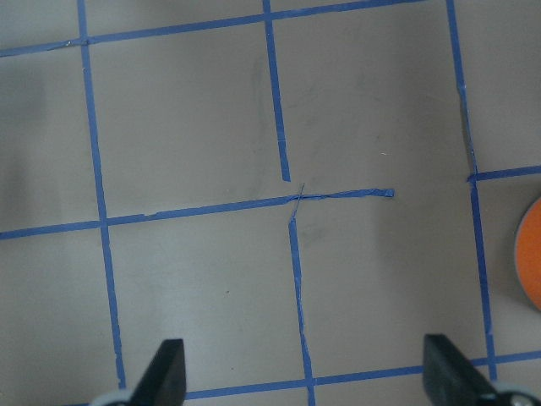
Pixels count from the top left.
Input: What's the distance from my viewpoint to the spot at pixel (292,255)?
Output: 0.511 meters
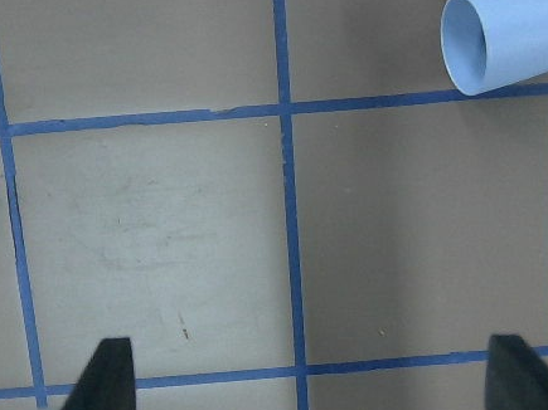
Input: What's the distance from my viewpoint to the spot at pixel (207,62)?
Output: 0.495 meters
